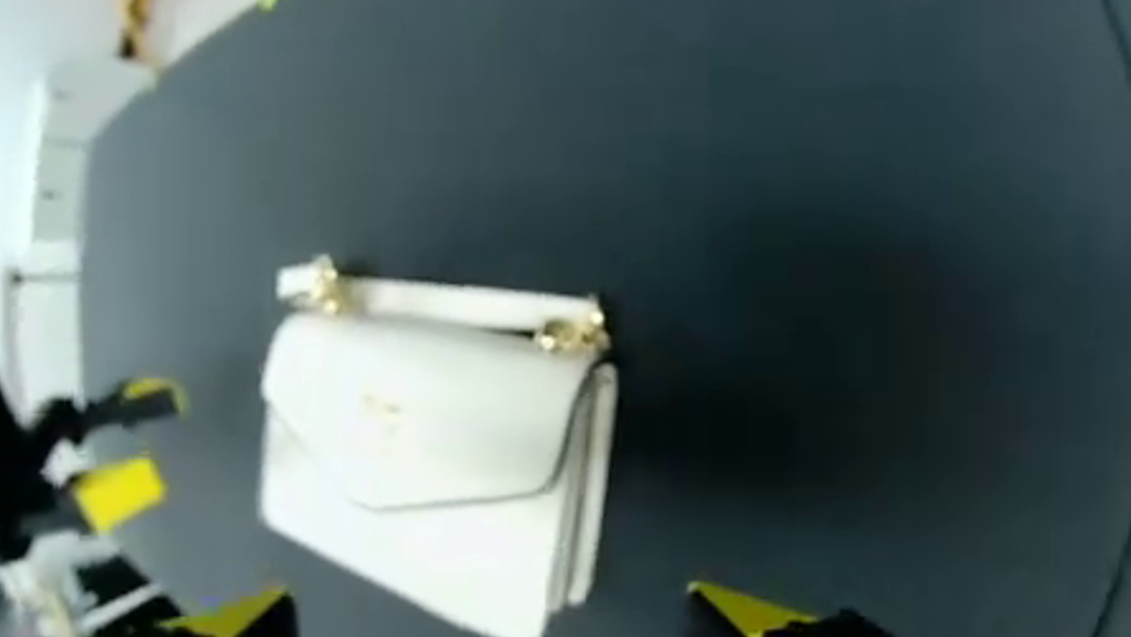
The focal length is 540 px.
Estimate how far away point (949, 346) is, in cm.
16.5
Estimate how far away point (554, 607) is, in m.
0.239
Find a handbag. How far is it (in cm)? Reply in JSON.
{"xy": [439, 412], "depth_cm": 24.0}
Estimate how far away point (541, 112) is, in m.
0.254
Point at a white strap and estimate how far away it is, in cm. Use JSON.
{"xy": [409, 298], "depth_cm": 30.8}
